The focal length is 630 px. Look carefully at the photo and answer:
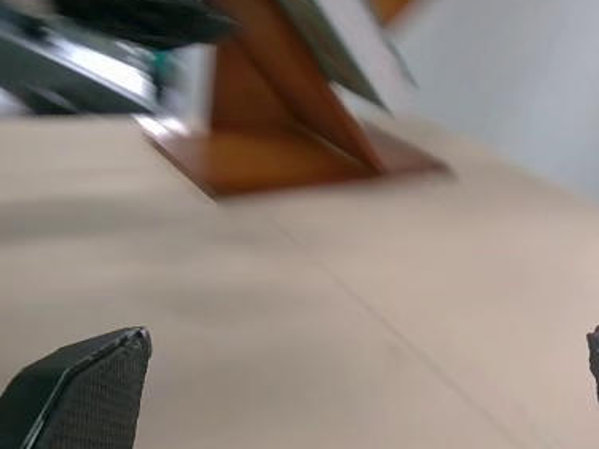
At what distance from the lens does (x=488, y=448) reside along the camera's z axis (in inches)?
11.86

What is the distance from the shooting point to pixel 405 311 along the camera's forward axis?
16.20 inches

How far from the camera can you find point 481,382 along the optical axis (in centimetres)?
35.2

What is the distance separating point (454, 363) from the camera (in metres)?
0.37

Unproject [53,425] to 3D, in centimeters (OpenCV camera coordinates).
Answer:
(-2.7, 2.2, 6.7)

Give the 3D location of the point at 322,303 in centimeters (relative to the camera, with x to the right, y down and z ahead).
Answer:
(1.5, 5.2, 40.6)

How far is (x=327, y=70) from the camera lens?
54.1cm

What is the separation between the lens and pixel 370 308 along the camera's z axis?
16.11 inches

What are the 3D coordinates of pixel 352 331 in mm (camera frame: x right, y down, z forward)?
(33, 66, 381)

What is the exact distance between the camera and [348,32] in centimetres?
43.4

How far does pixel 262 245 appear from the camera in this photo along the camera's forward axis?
0.46 m

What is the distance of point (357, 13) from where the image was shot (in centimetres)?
42.9
